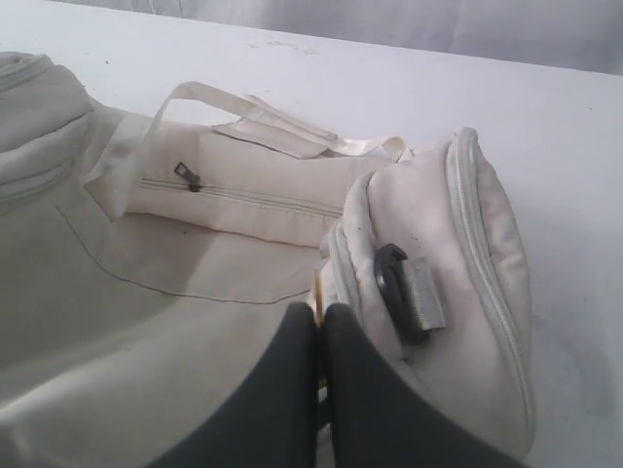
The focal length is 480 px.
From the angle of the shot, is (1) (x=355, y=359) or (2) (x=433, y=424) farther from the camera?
(1) (x=355, y=359)

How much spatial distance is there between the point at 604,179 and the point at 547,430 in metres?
0.280

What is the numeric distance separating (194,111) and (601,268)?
44.3 centimetres

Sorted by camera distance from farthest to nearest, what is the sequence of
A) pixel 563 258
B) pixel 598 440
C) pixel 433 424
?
pixel 563 258, pixel 598 440, pixel 433 424

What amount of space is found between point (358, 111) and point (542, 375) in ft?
1.094

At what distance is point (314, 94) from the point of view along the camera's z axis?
0.581m

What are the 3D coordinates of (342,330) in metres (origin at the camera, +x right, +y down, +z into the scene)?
(0.007, 0.025, 0.100)

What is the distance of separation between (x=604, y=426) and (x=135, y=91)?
1.849ft

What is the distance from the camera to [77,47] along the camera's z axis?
63.4 cm

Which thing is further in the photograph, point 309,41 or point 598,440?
point 309,41

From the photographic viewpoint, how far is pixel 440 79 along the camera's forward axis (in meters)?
0.607

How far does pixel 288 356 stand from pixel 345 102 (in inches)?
20.05

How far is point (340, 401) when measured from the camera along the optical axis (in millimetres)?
79

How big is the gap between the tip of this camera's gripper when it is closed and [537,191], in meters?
0.435

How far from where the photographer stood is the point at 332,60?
2.059 feet

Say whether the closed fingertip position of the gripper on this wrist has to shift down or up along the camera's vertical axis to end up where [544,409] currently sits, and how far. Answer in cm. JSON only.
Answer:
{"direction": "down", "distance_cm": 10.9}

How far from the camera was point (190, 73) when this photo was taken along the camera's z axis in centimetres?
60.2

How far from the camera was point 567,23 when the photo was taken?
2.100 feet

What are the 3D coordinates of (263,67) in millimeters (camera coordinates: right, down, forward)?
(-61, -185, 614)

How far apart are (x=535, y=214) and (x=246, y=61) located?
0.391 meters

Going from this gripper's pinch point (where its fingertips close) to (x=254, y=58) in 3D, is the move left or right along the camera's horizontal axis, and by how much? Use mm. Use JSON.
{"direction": "left", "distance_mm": 75}

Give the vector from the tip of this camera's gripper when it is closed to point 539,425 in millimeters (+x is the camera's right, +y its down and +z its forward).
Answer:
(161, 118, 224)

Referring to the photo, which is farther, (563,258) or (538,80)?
(538,80)

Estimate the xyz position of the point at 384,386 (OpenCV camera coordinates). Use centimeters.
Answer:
(1.2, 2.9, 7.9)

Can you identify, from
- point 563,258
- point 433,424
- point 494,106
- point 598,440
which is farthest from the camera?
point 494,106

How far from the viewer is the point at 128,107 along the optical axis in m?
0.558

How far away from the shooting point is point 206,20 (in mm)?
726
